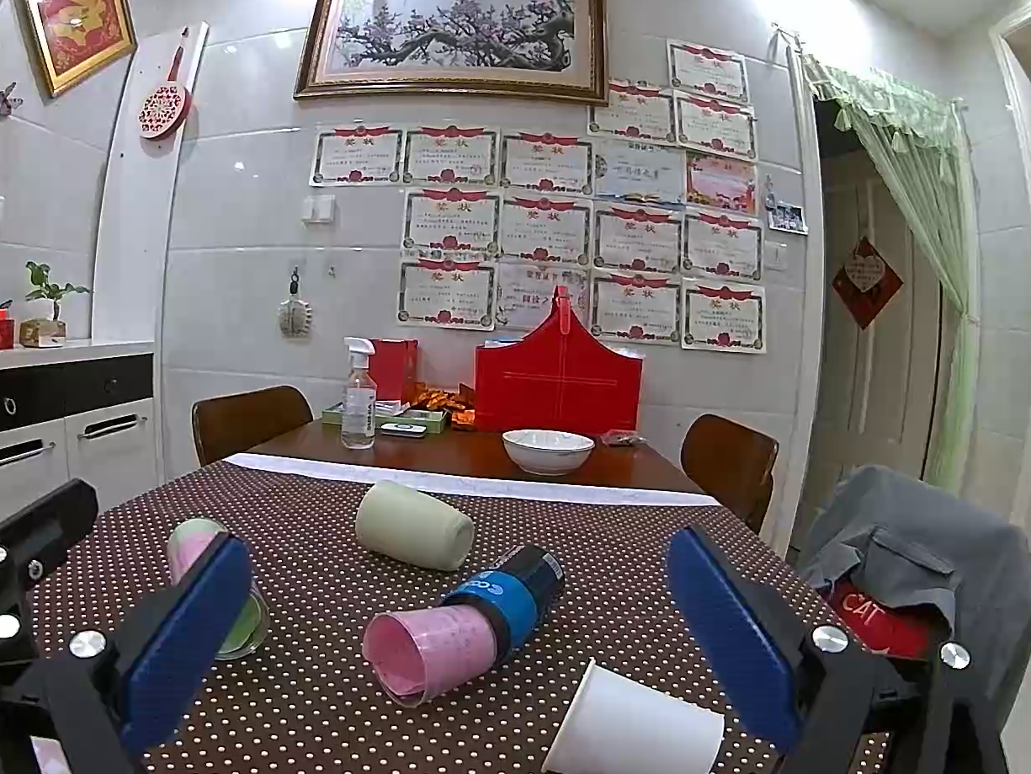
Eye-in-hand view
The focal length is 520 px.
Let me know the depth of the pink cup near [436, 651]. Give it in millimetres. 298 mm
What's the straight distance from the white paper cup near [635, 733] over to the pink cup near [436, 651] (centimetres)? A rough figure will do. 14 cm
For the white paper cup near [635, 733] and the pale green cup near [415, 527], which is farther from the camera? the pale green cup
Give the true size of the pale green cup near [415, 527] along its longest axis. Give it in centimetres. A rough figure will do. 12 cm
